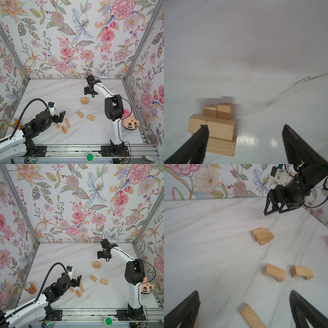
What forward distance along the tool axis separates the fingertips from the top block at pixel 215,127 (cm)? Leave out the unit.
4

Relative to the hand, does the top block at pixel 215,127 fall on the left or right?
left

